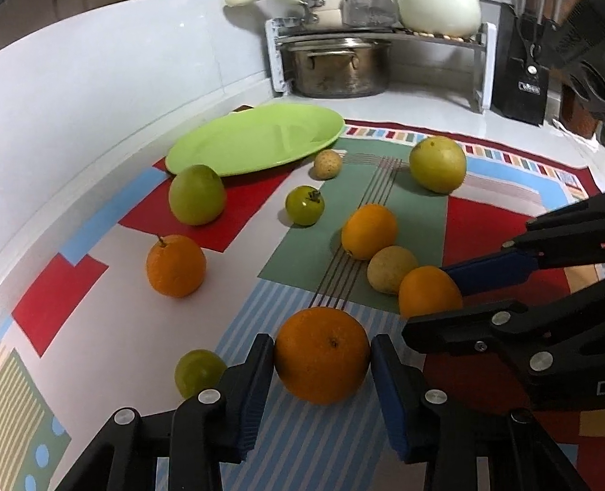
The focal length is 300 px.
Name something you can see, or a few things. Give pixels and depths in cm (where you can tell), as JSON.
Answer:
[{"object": "knife block", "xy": [523, 66], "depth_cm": 32.5}, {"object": "steel pot", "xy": [336, 66], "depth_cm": 44.1}, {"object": "small green fruit", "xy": [199, 371], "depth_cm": 11.7}, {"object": "white pot", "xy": [440, 1]}]

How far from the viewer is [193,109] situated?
1.279 ft

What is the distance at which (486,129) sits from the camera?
0.348 metres

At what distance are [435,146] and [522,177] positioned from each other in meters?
0.135

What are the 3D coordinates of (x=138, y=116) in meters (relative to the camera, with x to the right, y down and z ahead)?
(-0.212, -0.169, 0.310)

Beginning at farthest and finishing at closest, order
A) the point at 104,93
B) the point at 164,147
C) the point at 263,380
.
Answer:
the point at 164,147 → the point at 104,93 → the point at 263,380

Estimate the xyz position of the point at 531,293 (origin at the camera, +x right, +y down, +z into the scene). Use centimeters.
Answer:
(14.6, 2.8, 14.4)

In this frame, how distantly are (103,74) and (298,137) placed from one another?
0.259 meters

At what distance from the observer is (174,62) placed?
33.0 cm

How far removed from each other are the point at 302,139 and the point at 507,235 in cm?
24.3

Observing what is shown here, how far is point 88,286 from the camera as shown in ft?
0.665

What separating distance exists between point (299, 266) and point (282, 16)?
2.011ft

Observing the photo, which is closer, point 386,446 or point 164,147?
point 386,446

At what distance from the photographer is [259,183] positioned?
0.277 metres

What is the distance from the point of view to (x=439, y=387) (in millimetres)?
117

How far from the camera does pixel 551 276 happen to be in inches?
5.91

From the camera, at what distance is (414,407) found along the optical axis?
0.069 meters

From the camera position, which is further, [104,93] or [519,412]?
[104,93]
